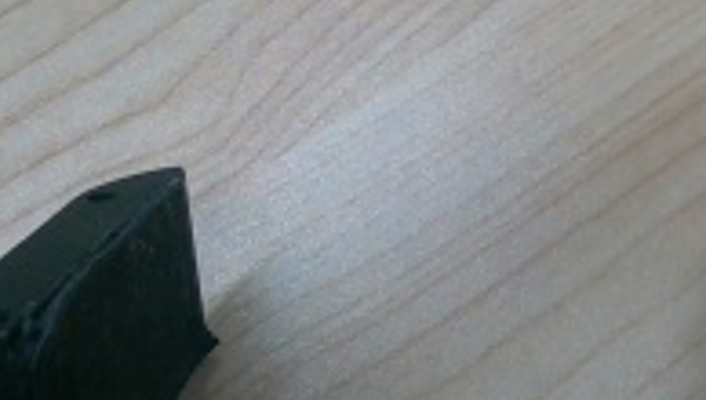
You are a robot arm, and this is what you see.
The spot at pixel 536,49 is farther from the camera than the spot at pixel 154,365 by 41 mm.
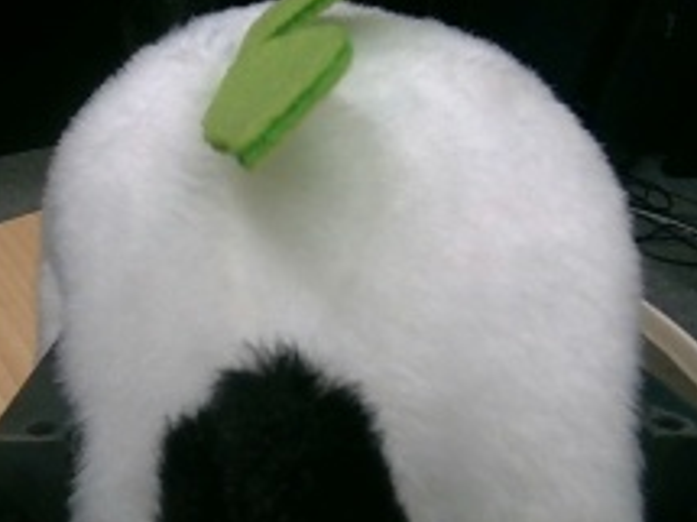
The spot at pixel 79,59 is farther from the camera than the spot at pixel 562,17 by 322 mm.
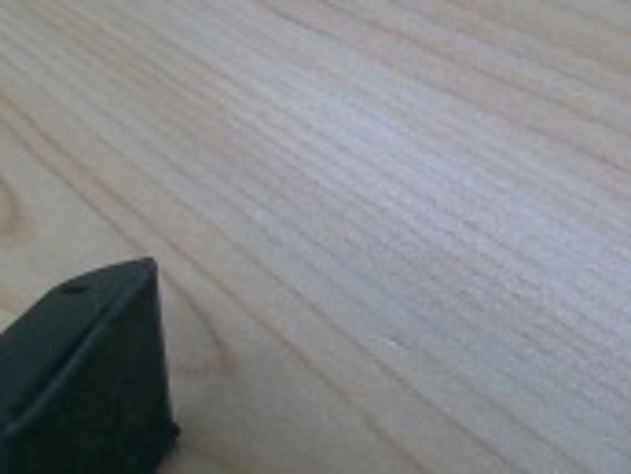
The spot at pixel 427,60 is farther from the camera than the spot at pixel 629,358 by 28 mm.
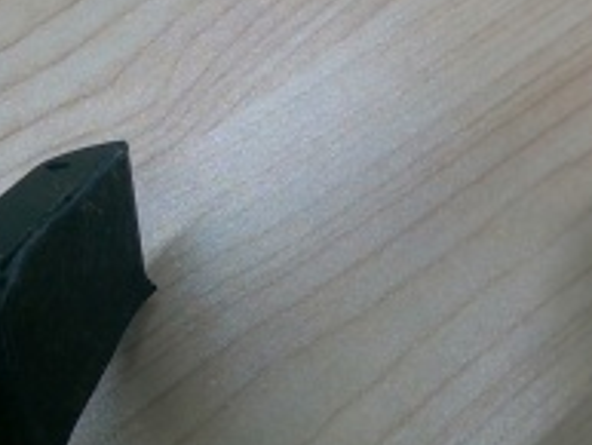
The spot at pixel 461,253 is farther from the camera than the spot at pixel 50,231 by 36 mm.
